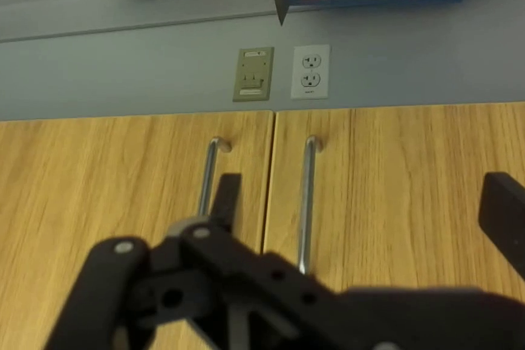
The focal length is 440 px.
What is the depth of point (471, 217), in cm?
30.3
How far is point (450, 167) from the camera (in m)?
0.321
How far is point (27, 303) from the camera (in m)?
0.369
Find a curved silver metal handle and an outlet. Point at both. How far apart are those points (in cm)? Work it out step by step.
Curved silver metal handle: at (218, 143), depth ≈ 35.5 cm
Outlet: at (309, 55), depth ≈ 81.0 cm
Offset across the image ≈ 18.6 cm
Depth offset = 81.0 - 35.5 = 45.5 cm
Distance = √(offset across the image² + depth offset²) = √(18.6² + 45.5²) = 49.2 cm
